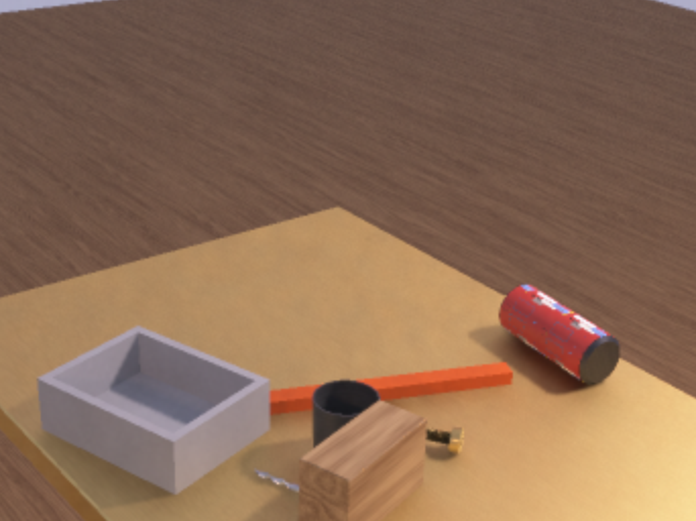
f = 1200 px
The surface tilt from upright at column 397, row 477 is 0 degrees.
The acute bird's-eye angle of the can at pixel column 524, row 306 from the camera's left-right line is 58 degrees.
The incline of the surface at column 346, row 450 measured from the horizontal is 0 degrees.
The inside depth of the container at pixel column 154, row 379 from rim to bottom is 4.3 centimetres.
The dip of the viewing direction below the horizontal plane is 25 degrees.
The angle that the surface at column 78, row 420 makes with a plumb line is 0 degrees.
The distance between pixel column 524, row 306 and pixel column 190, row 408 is 35.5 centimetres.
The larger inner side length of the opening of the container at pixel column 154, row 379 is 14.2 centimetres.
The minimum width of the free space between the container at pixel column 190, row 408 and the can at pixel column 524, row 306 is 29.0 centimetres.
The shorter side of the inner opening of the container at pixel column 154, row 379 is 10.4 centimetres.
